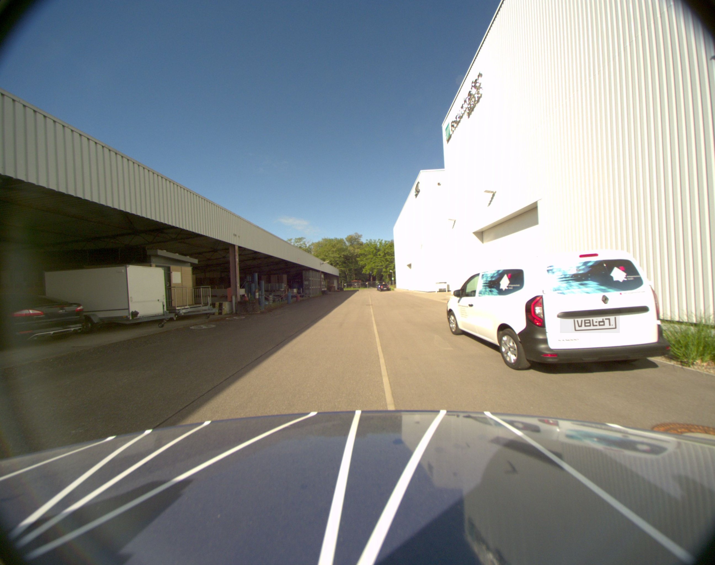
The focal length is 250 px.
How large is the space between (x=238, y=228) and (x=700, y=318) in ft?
56.5

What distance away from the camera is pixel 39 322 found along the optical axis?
6.59m

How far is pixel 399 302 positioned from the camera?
68.0 feet

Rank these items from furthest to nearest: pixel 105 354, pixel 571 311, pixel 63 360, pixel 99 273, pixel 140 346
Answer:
pixel 99 273 > pixel 140 346 > pixel 105 354 > pixel 63 360 > pixel 571 311

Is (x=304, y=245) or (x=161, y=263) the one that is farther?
(x=304, y=245)

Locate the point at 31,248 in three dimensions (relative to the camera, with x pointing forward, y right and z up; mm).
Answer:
(14693, -19183, 2140)

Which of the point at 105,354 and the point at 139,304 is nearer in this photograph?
the point at 105,354

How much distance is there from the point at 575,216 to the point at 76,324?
52.6ft

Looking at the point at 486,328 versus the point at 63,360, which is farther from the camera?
the point at 63,360

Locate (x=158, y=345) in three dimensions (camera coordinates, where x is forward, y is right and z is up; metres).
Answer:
(7.29, -5.82, -1.76)

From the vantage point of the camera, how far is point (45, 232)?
12496 millimetres

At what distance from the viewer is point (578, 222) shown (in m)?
8.23

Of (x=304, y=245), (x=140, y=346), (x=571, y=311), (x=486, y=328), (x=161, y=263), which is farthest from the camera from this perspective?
(x=304, y=245)

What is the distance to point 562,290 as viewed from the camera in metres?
3.37

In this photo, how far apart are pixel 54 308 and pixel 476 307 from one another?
37.4 ft

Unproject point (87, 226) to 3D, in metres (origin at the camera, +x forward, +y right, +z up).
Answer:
(12.60, -13.63, 2.94)

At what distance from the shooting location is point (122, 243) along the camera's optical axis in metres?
16.4

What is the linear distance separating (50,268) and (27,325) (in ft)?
30.8

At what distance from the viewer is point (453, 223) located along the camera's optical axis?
19.9 m

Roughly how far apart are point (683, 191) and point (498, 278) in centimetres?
510

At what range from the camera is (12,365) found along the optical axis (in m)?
5.60

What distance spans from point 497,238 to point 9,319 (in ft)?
62.5

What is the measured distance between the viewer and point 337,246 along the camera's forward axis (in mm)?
77234
